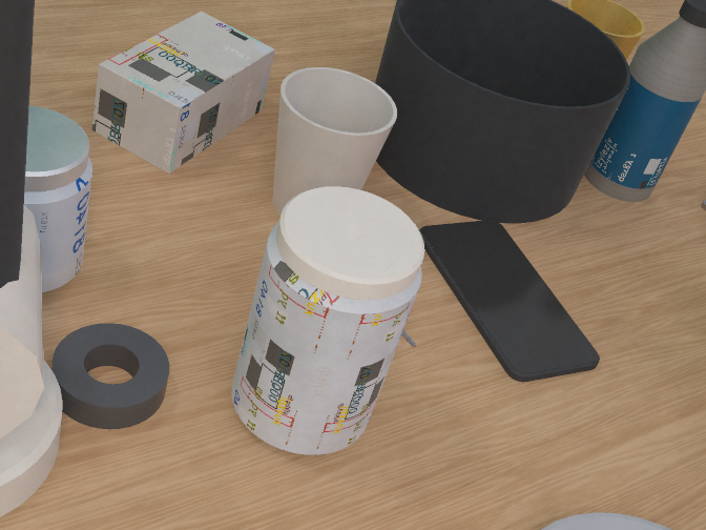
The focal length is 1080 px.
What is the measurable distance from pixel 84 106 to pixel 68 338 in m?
0.275

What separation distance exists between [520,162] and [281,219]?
0.311m

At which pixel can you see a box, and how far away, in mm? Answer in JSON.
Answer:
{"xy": [181, 90], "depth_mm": 798}

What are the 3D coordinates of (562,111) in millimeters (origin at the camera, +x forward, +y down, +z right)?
(809, -115, 157)

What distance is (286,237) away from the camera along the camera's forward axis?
22.43 inches

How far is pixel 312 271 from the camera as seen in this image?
0.560m

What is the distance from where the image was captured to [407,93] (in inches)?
33.25

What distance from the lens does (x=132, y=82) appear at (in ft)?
2.600

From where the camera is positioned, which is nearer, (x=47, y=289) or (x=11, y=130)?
(x=11, y=130)

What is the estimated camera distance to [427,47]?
972 mm

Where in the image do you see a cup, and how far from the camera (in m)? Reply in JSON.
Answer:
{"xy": [322, 146], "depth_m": 0.751}

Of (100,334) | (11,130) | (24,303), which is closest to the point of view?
(11,130)

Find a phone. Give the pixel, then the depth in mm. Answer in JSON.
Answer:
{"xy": [507, 301], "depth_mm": 791}

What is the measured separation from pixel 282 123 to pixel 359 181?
71 millimetres

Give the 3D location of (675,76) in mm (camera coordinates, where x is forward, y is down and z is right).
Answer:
(869, -153, 260)

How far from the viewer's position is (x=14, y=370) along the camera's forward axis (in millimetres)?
497

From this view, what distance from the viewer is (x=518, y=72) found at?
0.993 metres

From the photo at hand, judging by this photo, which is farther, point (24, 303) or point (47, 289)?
point (47, 289)

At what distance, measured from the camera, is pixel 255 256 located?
0.774 meters

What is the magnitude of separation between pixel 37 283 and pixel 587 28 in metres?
0.577
